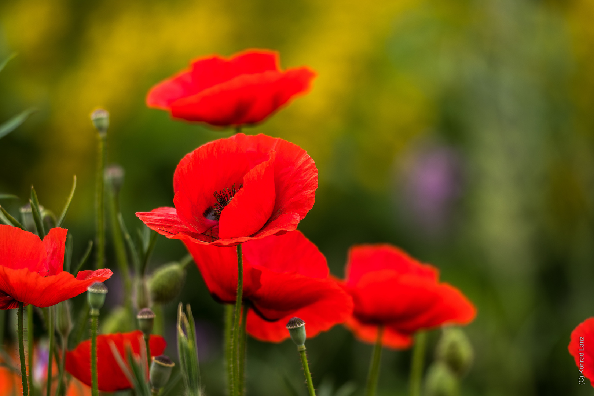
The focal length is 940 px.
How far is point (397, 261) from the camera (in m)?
0.527
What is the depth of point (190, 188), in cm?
38.9
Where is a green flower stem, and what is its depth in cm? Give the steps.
Pixel: (101, 199)
Edge pixels: (99, 132), (101, 268)
Size in the image = √((101 − 99)² + (268 − 132)²) = 136 px
Physical size ≈ 6.4 cm
Distance = focal length × physical size ÷ size in the image = 940 × 6.4 ÷ 136 = 44.2 cm
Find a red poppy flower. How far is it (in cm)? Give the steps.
Pixel: (237, 190)
Edge pixels: (141, 219), (316, 169)
Size in the image = √((316 − 141)² + (219 − 169)²) = 182 px
Physical size ≈ 7.5 cm
Distance = focal length × physical size ÷ size in the image = 940 × 7.5 ÷ 182 = 38.7 cm
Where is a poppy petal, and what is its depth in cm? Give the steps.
Pixel: (308, 314)
Edge pixels: (249, 333), (352, 305)
Size in the image = √((352 − 249)² + (333 − 305)²) = 107 px
Physical size ≈ 5.0 cm
Distance = focal length × physical size ÷ size in the image = 940 × 5.0 ÷ 107 = 43.9 cm
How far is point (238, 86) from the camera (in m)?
0.477
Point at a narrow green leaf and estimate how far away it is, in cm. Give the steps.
Pixel: (67, 204)
Edge pixels: (59, 226), (75, 174)
Size in the image = √((75 − 59)² + (226 − 174)²) = 54 px
Physical size ≈ 2.3 cm
Distance = focal length × physical size ÷ size in the image = 940 × 2.3 ÷ 54 = 40.0 cm
